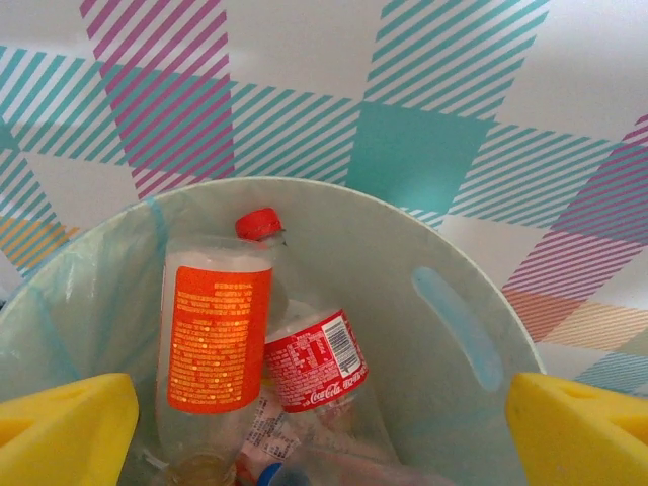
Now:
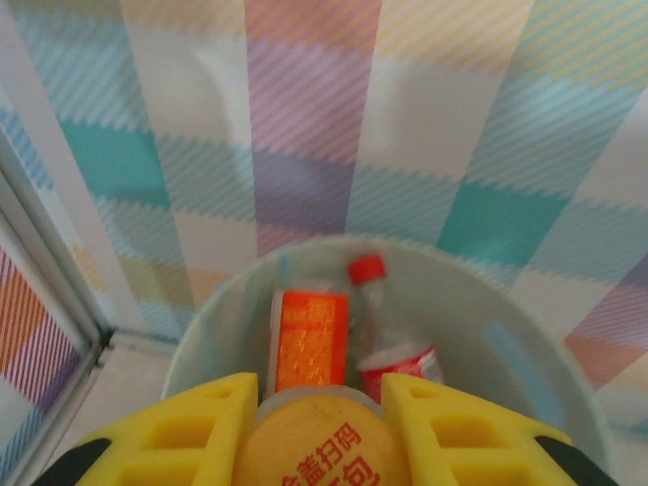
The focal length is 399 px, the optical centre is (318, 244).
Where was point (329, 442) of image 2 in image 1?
moved
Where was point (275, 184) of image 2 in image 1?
[139, 111]
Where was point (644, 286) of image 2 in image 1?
[578, 227]
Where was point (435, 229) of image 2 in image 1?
[341, 164]
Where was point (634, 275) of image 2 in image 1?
[568, 215]
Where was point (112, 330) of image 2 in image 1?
[1, 305]
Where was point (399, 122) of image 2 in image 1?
[273, 14]
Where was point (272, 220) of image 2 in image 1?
[147, 159]
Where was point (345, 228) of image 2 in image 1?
[236, 167]
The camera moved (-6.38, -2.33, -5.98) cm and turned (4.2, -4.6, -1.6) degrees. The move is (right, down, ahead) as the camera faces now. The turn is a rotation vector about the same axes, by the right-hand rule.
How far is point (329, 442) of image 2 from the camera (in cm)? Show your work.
In image 1: it moved, so can't triangulate
Estimated depth: about 6.9 cm
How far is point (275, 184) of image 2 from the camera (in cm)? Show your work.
In image 1: (139, 111)
Lens distortion: small
With the camera's turn undone = (139, 111) rotated by (-4.2, 4.6, 1.6) degrees = (183, 142)
Disparity in x = 183 - 275 = -92 px
Pixels from centre = 183 - 318 = -135 px
Depth = (focal length * move right - pixels from centre * move ahead) / disparity = (399 * (-6.38) - (-135) * (-5.98)) / (-92) = (-2545.62 - 807.3) / (-92) = -3352.92 / (-92) = 36.4 cm
